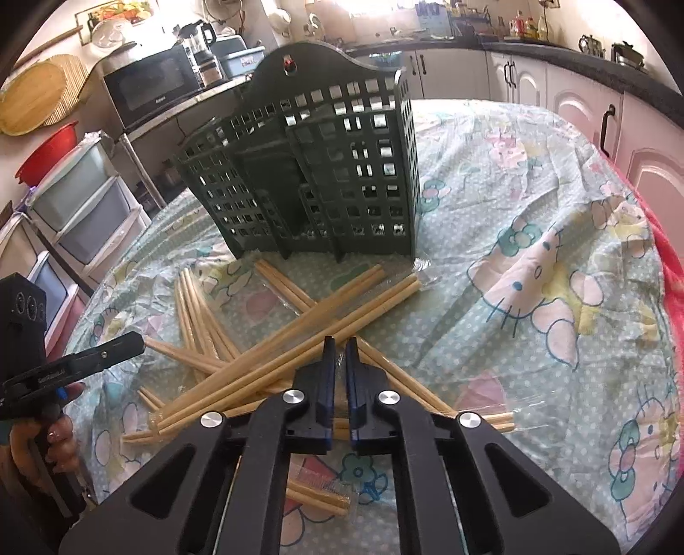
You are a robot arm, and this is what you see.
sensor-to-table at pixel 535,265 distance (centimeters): 14
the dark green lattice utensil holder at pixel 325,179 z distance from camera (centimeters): 15
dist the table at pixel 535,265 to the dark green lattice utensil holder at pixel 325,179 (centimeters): 15
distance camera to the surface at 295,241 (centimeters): 21
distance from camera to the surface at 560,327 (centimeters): 11
